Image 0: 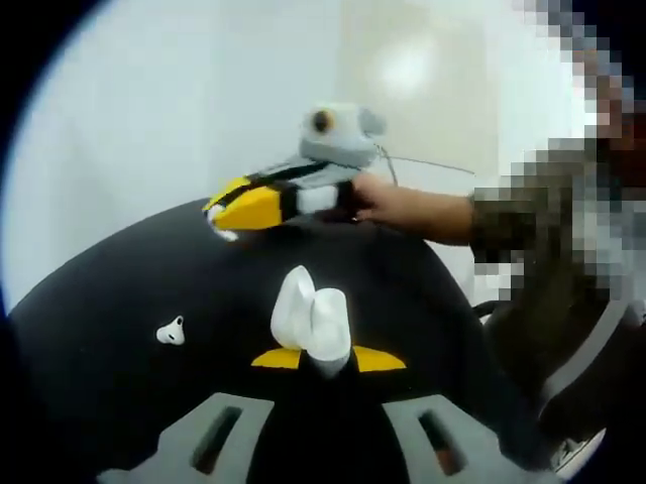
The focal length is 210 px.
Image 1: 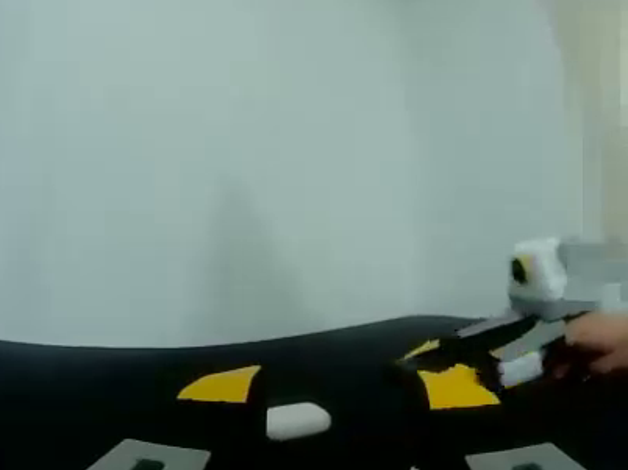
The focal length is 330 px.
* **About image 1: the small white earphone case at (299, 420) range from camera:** 24.2cm.
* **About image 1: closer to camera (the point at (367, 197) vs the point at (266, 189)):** The point at (266, 189).
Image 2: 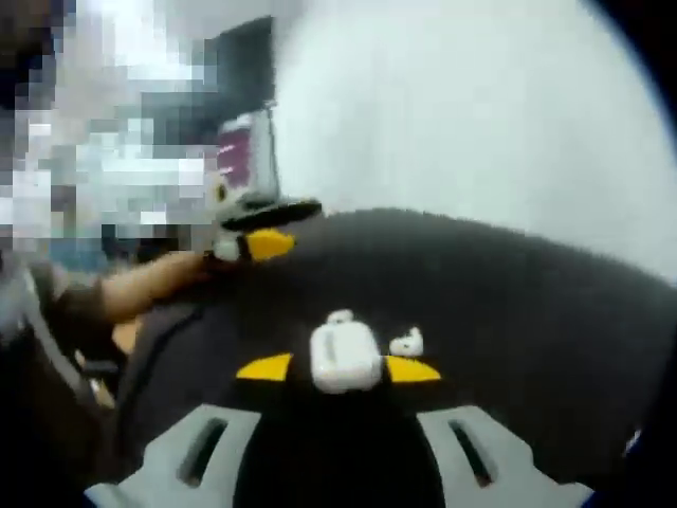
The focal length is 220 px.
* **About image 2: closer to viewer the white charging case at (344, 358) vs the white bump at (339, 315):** The white charging case.
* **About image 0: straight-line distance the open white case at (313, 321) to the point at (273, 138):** 72.5cm.
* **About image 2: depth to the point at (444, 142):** 50.0cm.
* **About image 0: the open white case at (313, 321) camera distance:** 10.3cm.
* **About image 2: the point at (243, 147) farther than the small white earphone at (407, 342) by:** 48.4cm.
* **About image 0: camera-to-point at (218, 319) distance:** 14.3cm.
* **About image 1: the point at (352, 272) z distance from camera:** 76.2cm.
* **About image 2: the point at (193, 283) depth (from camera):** 29.1cm.
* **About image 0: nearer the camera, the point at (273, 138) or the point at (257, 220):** The point at (257, 220).
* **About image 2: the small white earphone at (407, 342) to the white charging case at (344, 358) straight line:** 6.1cm.
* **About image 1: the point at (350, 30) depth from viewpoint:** 79.2cm.
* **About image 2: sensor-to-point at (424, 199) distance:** 63.8cm.
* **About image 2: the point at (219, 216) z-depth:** 26.6cm.
